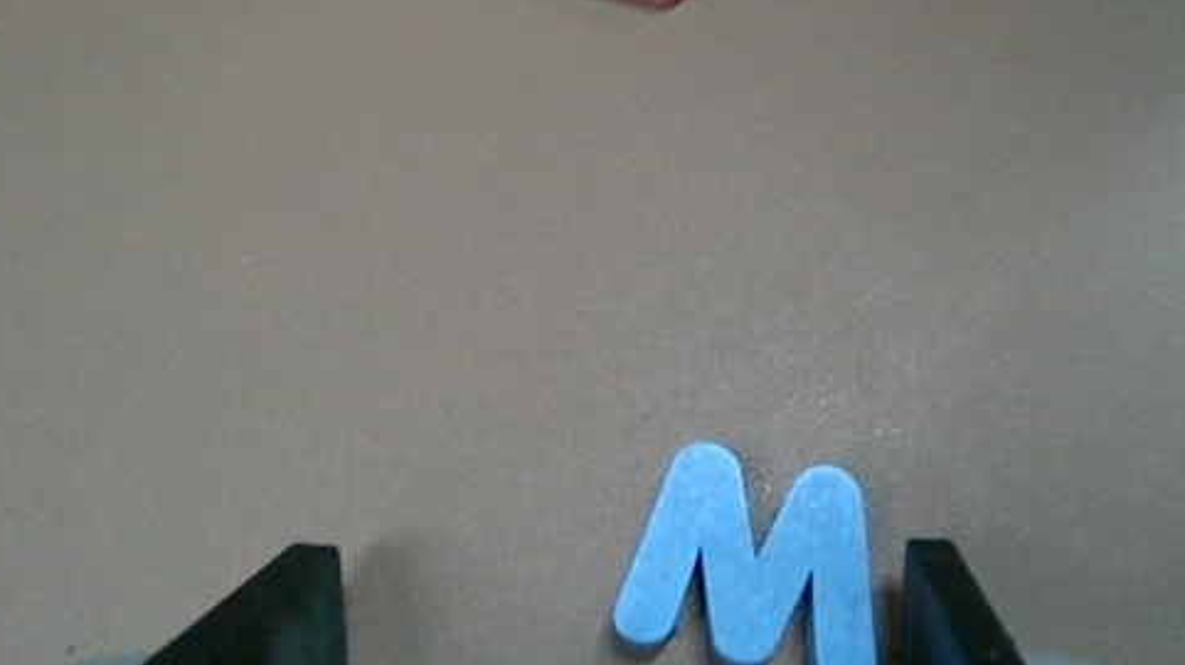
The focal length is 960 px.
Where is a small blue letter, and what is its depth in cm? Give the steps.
Position in the image: (700, 525)
Opposite edges: (643, 536), (870, 585)
Span in the image = sqrt((870 - 643)**2 + (585 - 536)**2) = 232 px
Actual span ~ 3.4 cm
Distance = focal length * actual span / span in the image = 960 * 3.4 / 232 = 14.1 cm
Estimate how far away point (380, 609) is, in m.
0.14
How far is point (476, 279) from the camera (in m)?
0.17
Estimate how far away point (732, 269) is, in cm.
17.6
